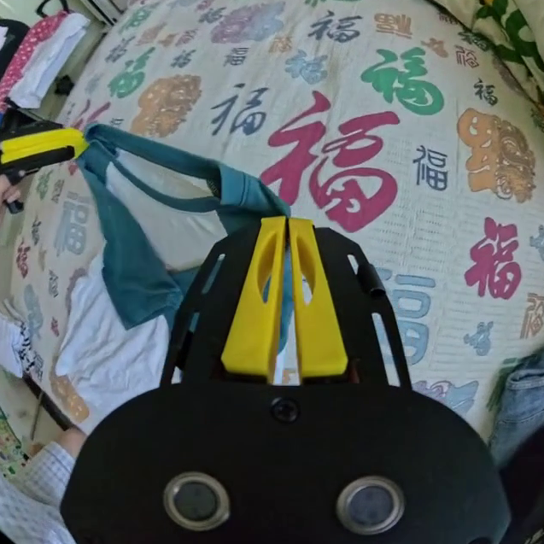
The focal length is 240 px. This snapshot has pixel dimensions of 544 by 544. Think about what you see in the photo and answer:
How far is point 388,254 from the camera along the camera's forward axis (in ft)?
0.98

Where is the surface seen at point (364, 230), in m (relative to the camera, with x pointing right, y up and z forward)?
(0.124, 0.054, 0.305)

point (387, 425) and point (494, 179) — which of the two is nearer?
point (387, 425)

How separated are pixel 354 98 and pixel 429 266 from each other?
0.28 meters

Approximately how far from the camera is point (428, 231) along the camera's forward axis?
28.6 centimetres

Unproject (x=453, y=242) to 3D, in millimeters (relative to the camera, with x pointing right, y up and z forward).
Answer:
(257, 32, 279)

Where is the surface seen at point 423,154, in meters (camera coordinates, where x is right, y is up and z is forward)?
(0.225, 0.167, 0.281)

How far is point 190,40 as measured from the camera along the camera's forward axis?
0.37m

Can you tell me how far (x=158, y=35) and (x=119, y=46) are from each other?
174mm

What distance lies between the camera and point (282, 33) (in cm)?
31.9

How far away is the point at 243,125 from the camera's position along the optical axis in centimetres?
33.8

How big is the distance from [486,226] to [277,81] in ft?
1.38

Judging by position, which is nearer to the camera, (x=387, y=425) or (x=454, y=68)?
(x=387, y=425)

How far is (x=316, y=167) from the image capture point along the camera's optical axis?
0.32 meters

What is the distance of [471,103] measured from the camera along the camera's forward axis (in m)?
0.25

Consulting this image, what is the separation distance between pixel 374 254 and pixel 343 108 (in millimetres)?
228

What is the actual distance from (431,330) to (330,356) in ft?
1.02

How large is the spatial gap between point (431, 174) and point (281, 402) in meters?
0.36

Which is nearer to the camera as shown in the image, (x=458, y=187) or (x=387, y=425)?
(x=387, y=425)

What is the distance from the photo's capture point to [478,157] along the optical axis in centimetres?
26.0

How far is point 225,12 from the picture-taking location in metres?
0.35
